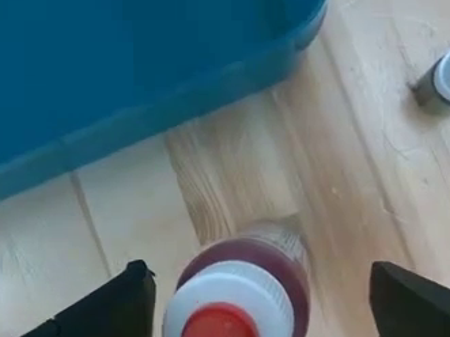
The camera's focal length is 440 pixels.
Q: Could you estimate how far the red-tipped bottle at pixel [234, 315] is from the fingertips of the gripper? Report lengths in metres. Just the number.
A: 0.027
